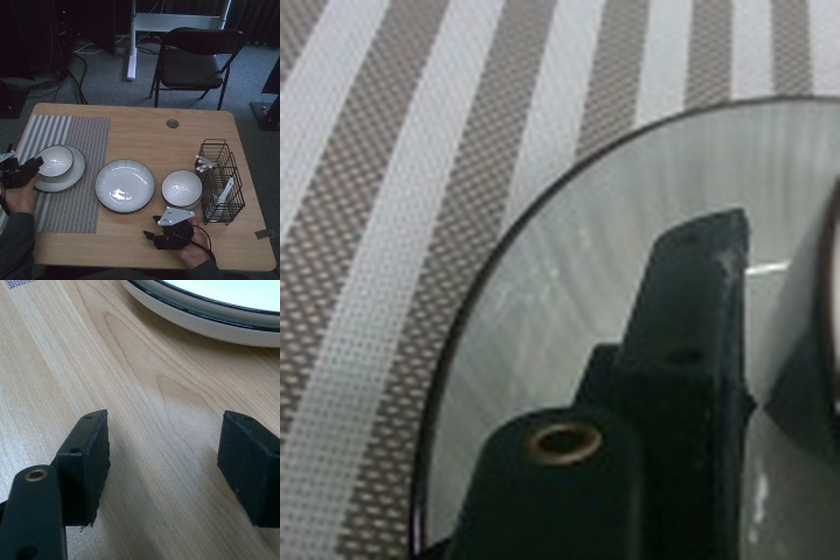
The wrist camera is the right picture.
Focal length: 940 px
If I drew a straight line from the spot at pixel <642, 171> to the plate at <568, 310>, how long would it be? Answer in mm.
29mm
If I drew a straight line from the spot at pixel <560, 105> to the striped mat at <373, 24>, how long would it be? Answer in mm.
42mm
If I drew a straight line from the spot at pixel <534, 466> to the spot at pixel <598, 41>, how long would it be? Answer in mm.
174mm
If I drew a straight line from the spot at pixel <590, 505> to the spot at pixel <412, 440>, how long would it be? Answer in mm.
96mm
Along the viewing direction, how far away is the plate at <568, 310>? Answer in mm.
153mm
